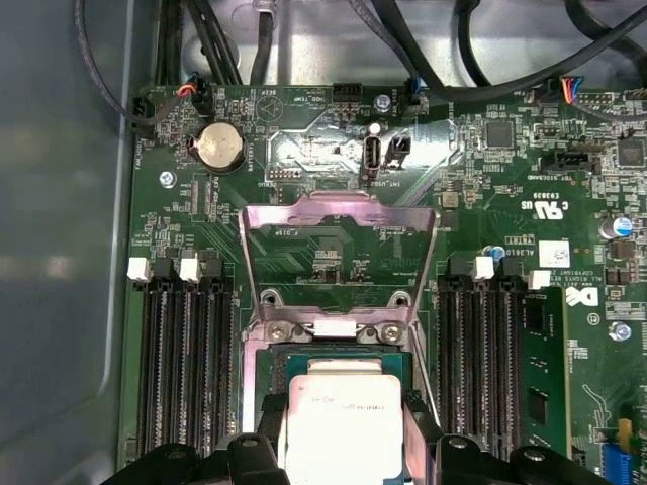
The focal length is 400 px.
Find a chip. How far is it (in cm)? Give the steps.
Location: (497, 130)
Opposite edges: (486, 134), (512, 134)
Apparent size = 512 − 486 = 26 px
True size ≈ 1.1 cm
Depth = focal length × true size / apparent size = 400 × 1.1 / 26 = 16.9 cm
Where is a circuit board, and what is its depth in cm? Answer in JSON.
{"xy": [522, 174], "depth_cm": 17.5}
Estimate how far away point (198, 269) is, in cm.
15.7
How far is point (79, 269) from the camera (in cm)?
14.5
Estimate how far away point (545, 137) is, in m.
0.177
